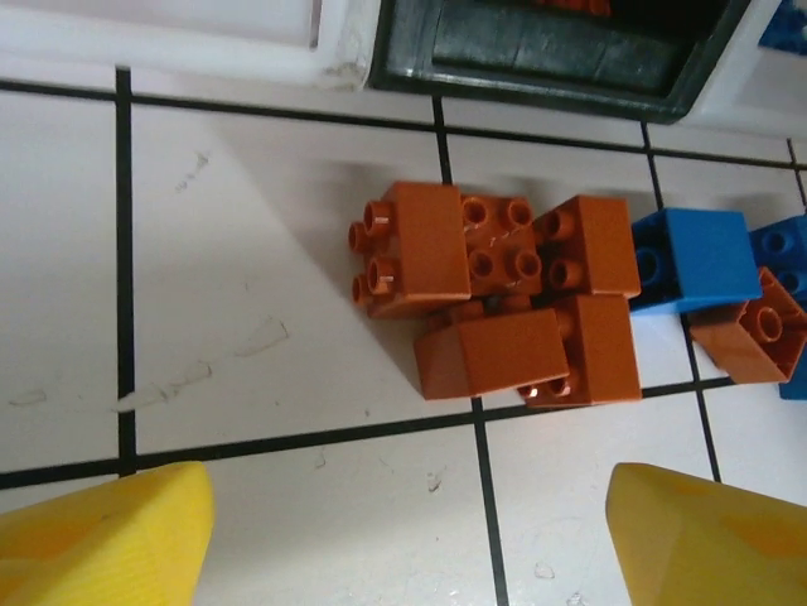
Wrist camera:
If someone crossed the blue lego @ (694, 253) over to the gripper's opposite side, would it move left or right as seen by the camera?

left

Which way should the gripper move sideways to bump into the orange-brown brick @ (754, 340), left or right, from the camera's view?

right

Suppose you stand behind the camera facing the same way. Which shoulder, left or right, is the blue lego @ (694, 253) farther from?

left

